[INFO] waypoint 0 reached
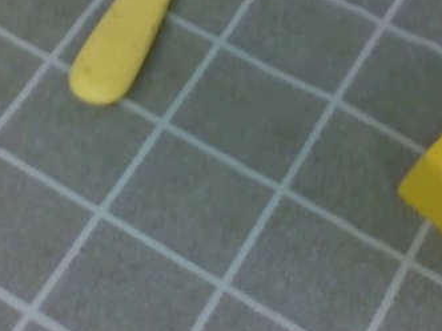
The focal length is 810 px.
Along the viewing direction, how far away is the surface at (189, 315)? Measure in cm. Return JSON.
{"value_cm": 25.2}

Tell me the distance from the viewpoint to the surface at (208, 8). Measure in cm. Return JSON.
{"value_cm": 29.4}

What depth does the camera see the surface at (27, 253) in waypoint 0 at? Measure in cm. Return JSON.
{"value_cm": 25.7}

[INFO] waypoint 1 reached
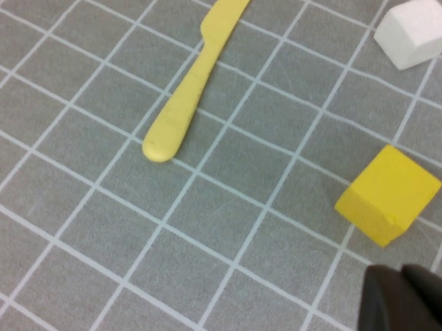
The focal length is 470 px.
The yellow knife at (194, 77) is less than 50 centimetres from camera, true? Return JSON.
{"value": true}

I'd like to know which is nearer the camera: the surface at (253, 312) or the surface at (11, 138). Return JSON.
{"value": "surface at (253, 312)"}

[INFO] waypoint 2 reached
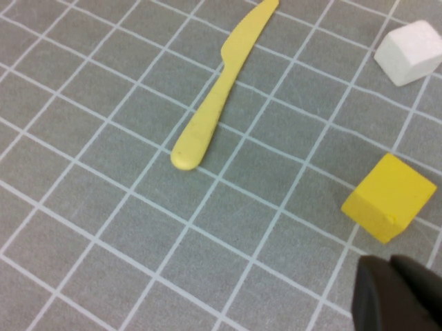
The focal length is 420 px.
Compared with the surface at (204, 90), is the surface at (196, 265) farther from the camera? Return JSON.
{"value": false}

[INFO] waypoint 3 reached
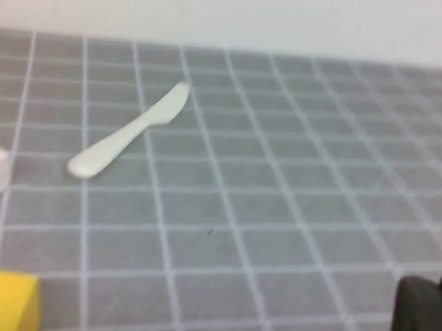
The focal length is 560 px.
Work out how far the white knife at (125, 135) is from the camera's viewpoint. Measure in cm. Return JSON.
{"value_cm": 41.5}

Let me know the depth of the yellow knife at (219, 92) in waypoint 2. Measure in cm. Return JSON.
{"value_cm": 30.6}

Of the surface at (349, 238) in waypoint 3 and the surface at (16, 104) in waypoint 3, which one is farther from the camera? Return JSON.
{"value": "surface at (16, 104) in waypoint 3"}

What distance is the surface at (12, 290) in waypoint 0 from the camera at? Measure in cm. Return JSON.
{"value_cm": 25.2}

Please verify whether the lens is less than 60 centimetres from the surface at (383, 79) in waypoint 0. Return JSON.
{"value": true}

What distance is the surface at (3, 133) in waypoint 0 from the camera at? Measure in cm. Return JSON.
{"value_cm": 27.1}

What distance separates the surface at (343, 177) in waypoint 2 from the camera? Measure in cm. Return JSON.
{"value_cm": 28.1}

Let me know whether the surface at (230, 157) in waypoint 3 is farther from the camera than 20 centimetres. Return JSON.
{"value": true}

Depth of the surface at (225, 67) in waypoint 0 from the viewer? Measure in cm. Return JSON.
{"value_cm": 28.5}

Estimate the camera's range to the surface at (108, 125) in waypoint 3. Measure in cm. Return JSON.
{"value_cm": 43.3}

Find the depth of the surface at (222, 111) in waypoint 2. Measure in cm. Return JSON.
{"value_cm": 30.5}

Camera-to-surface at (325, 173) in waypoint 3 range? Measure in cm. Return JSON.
{"value_cm": 43.0}

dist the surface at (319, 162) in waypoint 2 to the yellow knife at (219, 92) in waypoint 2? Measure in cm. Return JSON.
{"value_cm": 8.8}

